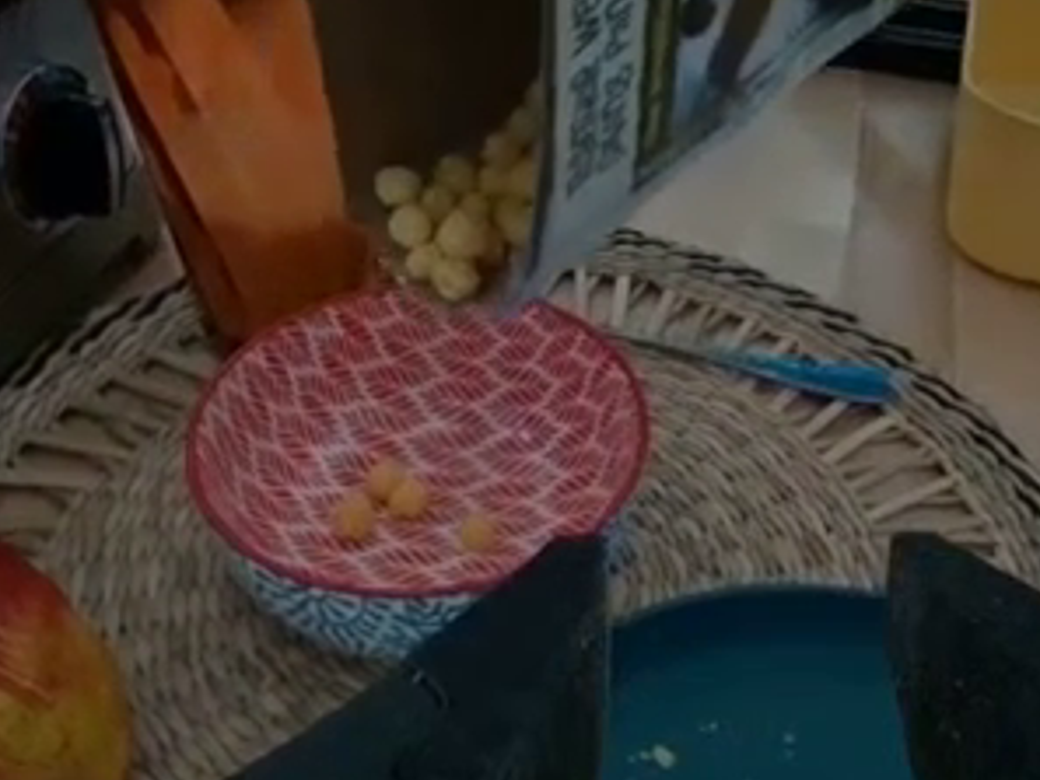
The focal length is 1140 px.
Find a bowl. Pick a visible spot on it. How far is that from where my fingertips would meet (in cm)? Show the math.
Where the fingertips would meet: at (770, 598), depth ≈ 11.0 cm
Bowl: at (414, 442), depth ≈ 33.5 cm
Ahead = object depth - fingertip depth = 33.5 - 11.0 = 22.5 cm
Right of the fingertips ≈ -8.4 cm
Down from the fingertips ≈ -0.7 cm
Total distance = √(ahead² + right² + down²) = √(22.5² + (-8.4)² + (-0.7)²) = 24.0 cm
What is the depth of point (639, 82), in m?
0.243
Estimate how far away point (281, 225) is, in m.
0.359
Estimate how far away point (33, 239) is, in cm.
37.4
